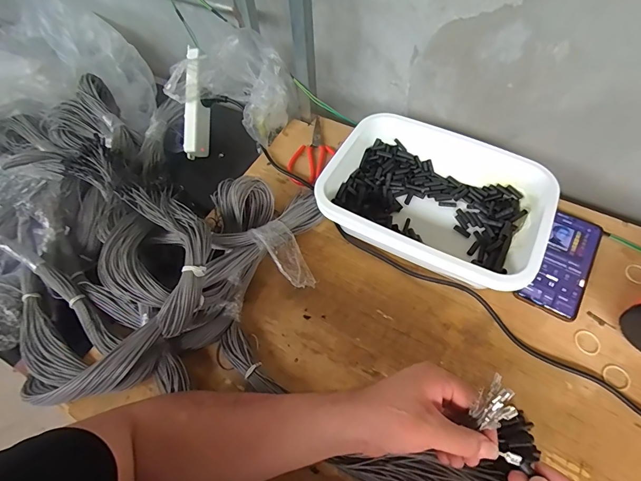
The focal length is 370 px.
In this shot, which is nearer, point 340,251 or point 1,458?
point 1,458

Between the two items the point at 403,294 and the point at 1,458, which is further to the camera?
the point at 403,294

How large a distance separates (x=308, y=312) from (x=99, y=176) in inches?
16.51

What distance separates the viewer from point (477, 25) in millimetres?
510

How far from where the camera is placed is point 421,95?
0.632 meters

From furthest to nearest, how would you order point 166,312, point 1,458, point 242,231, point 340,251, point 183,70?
point 183,70 → point 340,251 → point 242,231 → point 166,312 → point 1,458

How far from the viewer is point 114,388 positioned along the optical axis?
0.436 meters

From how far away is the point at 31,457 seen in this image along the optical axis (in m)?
0.303

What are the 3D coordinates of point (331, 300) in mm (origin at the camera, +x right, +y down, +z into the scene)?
(16, 83, 504)

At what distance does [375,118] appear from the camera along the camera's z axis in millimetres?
573

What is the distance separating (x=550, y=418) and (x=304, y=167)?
48.5 cm

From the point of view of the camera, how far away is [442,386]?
1.108 ft

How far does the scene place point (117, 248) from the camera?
0.483 meters

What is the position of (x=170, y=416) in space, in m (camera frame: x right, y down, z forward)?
(-0.147, 0.172, 0.359)

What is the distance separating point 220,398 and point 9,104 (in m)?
0.741

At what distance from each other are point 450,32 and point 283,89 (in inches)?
10.79

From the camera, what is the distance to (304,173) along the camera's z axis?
62.5cm

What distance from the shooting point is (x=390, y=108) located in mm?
683

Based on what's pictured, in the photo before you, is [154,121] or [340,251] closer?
[340,251]

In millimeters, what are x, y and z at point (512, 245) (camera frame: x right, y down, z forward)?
(259, 7, 496)

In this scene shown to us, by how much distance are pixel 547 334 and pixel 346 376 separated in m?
0.261

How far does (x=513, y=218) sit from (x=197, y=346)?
467 mm

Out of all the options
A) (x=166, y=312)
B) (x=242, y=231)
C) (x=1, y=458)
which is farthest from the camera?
(x=242, y=231)
